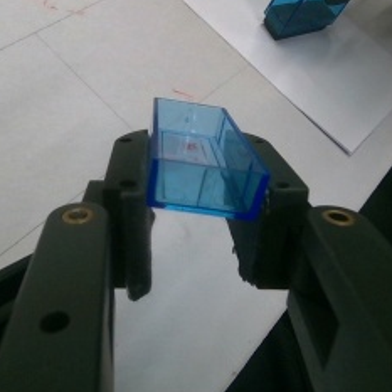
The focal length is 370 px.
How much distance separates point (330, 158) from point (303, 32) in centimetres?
9.7

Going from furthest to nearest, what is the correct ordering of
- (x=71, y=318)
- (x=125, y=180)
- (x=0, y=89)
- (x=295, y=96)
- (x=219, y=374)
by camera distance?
(x=295, y=96) > (x=0, y=89) > (x=219, y=374) > (x=125, y=180) > (x=71, y=318)

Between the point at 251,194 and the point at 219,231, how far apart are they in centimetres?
9.8

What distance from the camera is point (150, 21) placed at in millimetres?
229

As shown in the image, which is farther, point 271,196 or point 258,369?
point 258,369

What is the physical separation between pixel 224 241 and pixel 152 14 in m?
0.15

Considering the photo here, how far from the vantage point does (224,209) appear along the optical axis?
0.09m

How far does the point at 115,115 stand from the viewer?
19.4cm

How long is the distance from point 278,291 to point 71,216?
130 millimetres

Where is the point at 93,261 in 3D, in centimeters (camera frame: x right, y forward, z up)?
(-1.9, 6.5, -1.2)

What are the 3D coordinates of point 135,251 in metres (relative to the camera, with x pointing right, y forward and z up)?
(-0.015, 0.087, -0.013)

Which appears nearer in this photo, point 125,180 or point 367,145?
point 125,180

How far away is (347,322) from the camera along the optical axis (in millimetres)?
63

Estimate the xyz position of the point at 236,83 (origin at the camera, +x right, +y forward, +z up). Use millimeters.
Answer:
(25, 229, 70)

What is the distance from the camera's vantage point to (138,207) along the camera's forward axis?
0.08 metres

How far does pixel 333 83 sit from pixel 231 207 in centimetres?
19.8

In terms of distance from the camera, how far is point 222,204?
0.302ft

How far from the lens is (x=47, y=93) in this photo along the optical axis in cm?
18.7

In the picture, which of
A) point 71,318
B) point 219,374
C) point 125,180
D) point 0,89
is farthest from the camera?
point 0,89

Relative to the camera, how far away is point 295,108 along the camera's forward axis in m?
0.23

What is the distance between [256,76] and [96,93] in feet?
0.34

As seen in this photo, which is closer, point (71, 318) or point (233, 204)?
point (71, 318)

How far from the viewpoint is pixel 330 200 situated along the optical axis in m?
0.21
